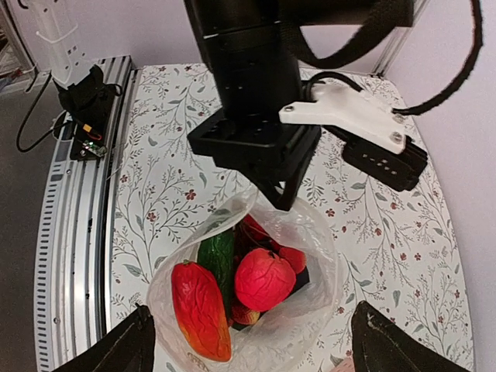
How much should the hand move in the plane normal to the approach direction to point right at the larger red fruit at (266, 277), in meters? 0.016 m right, then 0.105 m down.
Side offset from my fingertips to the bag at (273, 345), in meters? 0.036 m right.
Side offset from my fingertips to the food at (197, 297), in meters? 0.047 m left.
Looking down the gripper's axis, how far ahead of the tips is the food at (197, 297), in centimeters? 9.3 cm.
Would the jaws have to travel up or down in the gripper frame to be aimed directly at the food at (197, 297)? Down.
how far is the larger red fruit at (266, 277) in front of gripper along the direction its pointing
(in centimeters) 12.7 cm.
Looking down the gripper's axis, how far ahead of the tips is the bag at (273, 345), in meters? 0.151 m.
